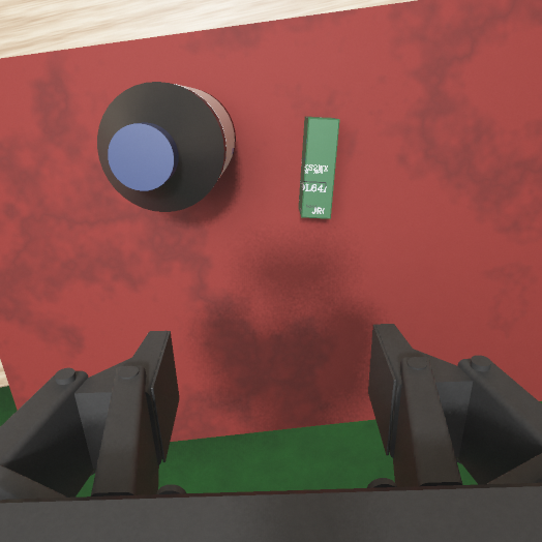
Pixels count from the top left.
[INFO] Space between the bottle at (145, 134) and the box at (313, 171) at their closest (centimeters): 4.9
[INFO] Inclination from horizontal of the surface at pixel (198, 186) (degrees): 54
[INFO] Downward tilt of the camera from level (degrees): 72
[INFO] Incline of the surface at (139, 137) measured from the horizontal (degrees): 0
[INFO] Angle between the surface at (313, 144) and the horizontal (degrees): 0
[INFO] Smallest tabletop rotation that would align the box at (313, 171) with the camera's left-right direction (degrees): 87
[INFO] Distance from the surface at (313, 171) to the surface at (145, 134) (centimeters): 14.4
